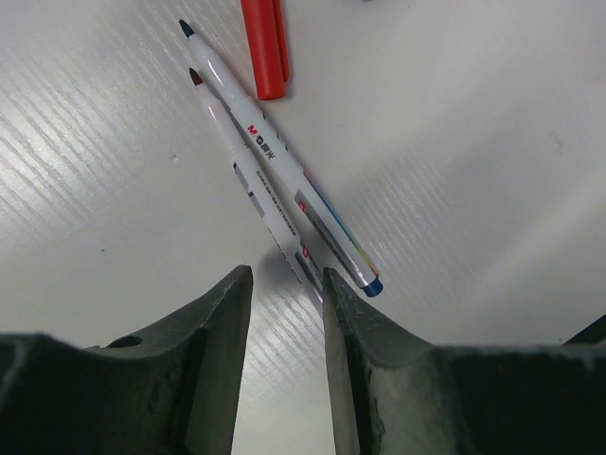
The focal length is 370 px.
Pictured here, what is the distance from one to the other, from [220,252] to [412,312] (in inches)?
3.75

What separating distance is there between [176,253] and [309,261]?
0.057 m

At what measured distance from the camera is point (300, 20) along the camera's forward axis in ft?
0.466

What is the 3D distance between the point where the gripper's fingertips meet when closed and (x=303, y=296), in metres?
0.024

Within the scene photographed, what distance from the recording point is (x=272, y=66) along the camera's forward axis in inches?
5.47

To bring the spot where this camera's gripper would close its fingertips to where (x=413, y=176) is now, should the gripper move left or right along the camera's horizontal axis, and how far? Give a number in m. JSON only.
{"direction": "right", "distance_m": 0.048}

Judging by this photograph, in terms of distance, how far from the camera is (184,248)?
0.520 feet

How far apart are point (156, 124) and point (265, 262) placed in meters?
0.072

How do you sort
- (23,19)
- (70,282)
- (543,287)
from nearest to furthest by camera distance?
(23,19)
(70,282)
(543,287)

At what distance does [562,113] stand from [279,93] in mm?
126

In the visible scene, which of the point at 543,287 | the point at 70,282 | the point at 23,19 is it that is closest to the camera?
the point at 23,19

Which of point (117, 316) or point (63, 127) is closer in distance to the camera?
point (63, 127)

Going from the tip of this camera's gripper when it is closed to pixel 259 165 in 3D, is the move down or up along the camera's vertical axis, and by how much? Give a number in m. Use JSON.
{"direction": "up", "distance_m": 0.045}

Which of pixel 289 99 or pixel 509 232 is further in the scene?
pixel 509 232

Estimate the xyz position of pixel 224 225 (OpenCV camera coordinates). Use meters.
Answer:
(-0.033, -0.002, 0.158)

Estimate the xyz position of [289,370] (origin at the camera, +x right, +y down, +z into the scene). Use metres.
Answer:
(-0.006, 0.068, 0.179)

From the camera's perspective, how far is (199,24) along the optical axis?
5.45 inches

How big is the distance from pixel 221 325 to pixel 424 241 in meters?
0.108

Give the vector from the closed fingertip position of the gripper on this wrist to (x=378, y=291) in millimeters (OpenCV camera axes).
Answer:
(33, 9, 18)

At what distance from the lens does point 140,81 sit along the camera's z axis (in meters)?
0.141

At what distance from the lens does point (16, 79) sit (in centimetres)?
13.6

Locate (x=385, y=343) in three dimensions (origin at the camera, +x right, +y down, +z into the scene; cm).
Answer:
(1.7, 2.3, 7.4)

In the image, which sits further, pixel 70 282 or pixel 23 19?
pixel 70 282

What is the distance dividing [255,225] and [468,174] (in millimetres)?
97

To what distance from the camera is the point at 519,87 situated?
0.158 metres

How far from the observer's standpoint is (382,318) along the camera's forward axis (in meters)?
0.092

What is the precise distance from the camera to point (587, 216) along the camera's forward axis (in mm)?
177
